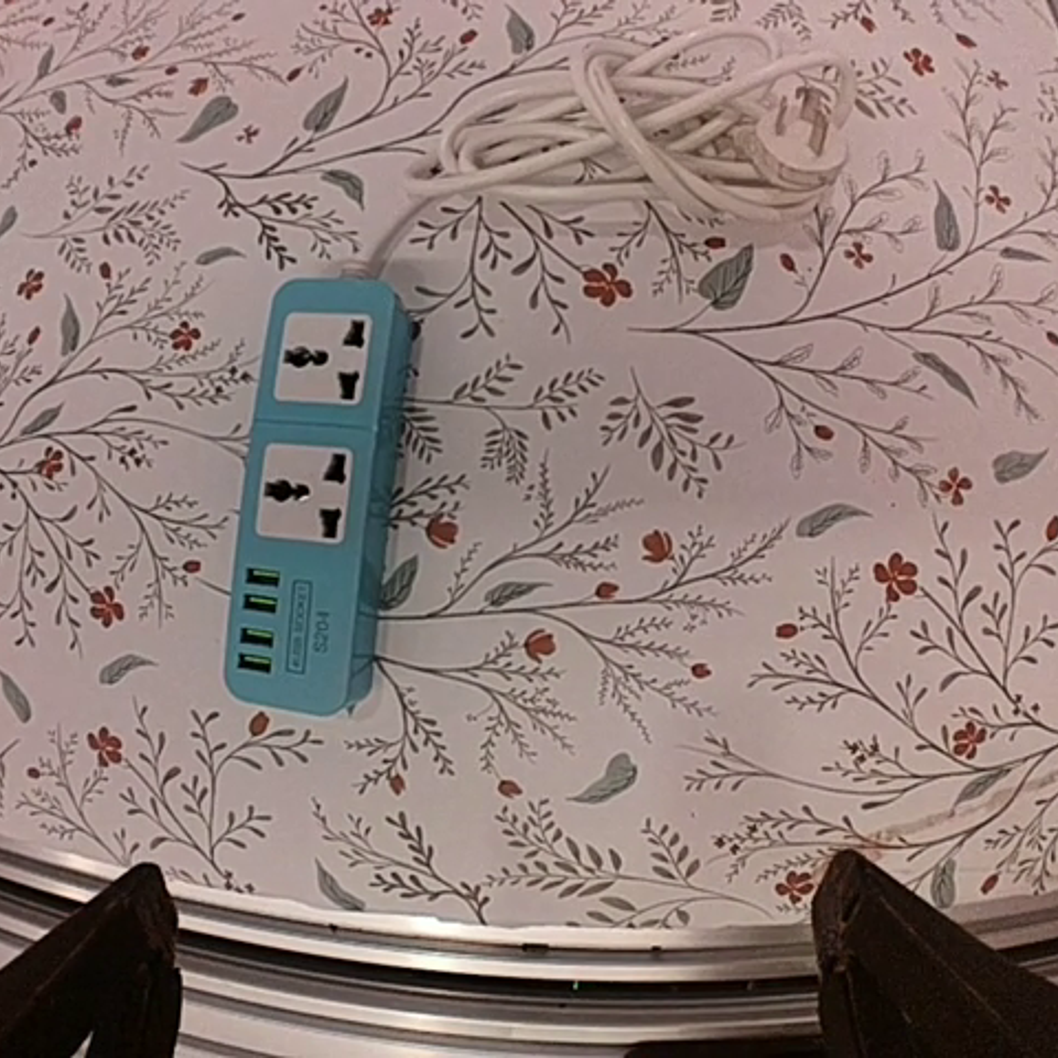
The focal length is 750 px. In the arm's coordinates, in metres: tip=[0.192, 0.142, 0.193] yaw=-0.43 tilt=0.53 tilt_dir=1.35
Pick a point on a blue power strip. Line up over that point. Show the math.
Blue power strip: at (314, 523)
Going straight down, the gripper lands at: (551, 704)
Error right in the picture ≈ -0.080 m
Error up in the picture ≈ 0.068 m
Picture right, in the arm's axes = (cos(yaw), sin(yaw)) = (cos(-0.43), sin(-0.43)) = (0.909, -0.417)
Picture up, in the arm's axes = (-sin(yaw), cos(yaw)) = (0.417, 0.909)
Move = error right × picture right + error up × picture up = -0.080 × (0.909, -0.417) + 0.068 × (0.417, 0.909) = (-0.044, 0.095) m
New position = tip + move = (0.192, 0.142) + (-0.044, 0.095) = (0.148, 0.237) m
Length of the move = √((-0.044)² + 0.095²) = 0.105 m
Lined up before the move (within 0.02 m)? 0.105 ≥ 0.02, so no
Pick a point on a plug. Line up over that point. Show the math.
Plug: at (799, 148)
Going straight down, the gripper lands at: (551, 704)
Error right in the picture ≈ 0.099 m
Error up in the picture ≈ 0.196 m
Picture right, in the arm's axes = (cos(yaw), sin(yaw)) = (cos(-0.43), sin(-0.43)) = (0.909, -0.417)
Picture up, in the arm's axes = (-sin(yaw), cos(yaw)) = (0.417, 0.909)
Move = error right × picture right + error up × picture up = 0.099 × (0.909, -0.417) + 0.196 × (0.417, 0.909) = (0.172, 0.137) m
New position = tip + move = (0.192, 0.142) + (0.172, 0.137) = (0.364, 0.279) m
Length of the move = √(0.172² + 0.137²) = 0.220 m
Lined up before the move (within 0.02 m)? 0.220 ≥ 0.02, so no
